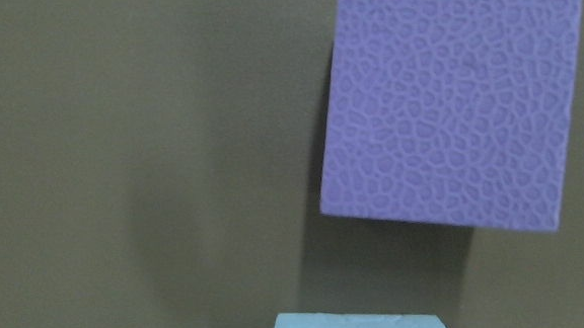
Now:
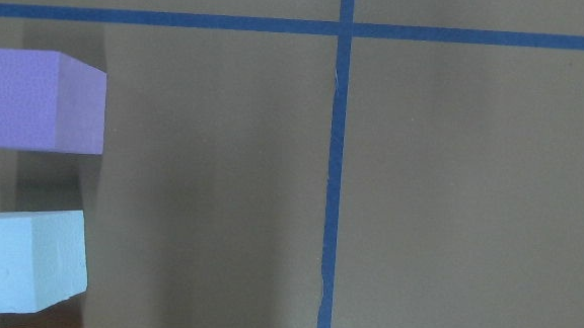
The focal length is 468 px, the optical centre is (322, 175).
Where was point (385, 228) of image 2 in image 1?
out of view
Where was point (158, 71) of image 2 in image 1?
out of view
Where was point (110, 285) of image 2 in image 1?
out of view
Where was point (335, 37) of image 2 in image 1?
out of view
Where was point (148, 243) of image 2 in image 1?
out of view
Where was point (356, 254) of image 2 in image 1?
out of view
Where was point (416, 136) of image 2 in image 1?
out of view
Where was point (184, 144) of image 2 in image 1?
out of view
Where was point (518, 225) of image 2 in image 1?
out of view
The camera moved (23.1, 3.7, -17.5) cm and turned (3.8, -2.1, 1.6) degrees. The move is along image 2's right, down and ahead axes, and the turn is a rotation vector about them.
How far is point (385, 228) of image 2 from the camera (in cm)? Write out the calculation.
In image 1: out of view, so can't triangulate
Depth by eye ≈ 34.5 cm
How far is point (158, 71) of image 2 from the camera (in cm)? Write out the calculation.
In image 1: out of view, so can't triangulate
Depth by eye ≈ 34.9 cm
